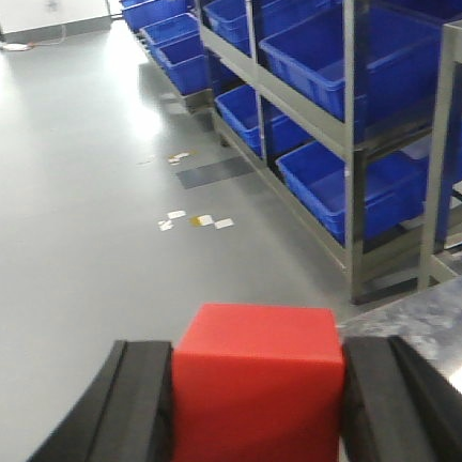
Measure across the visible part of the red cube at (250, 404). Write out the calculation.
Real size ≈ 3.2 cm
Opposite edges: (174, 404), (340, 404)
Apparent size = 340 - 174 = 166 px
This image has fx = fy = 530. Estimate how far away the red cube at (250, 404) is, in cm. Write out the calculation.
Depth = focal length × real size / apparent size = 530 × 3.2 / 166 = 10.2 cm
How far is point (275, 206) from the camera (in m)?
2.006
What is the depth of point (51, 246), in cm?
196.7
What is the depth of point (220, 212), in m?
2.068
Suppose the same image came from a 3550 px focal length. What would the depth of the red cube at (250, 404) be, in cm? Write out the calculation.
Depth = focal length × real size / apparent size = 3550 × 3.2 / 166 = 68.4 cm
